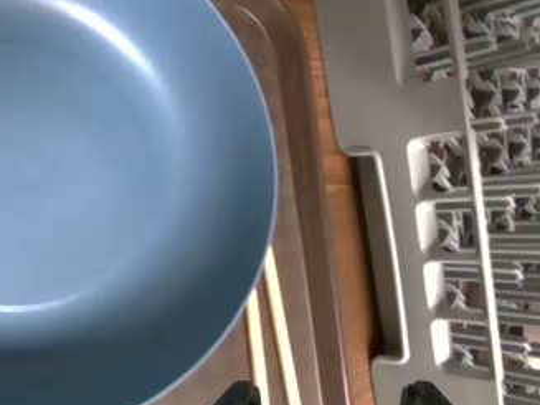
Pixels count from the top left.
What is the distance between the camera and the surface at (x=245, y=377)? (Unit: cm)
31.5 centimeters
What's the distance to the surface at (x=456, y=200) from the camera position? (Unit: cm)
31.9 centimeters
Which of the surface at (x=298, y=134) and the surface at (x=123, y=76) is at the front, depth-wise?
the surface at (x=123, y=76)
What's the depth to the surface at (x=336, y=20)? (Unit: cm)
35.4 centimeters
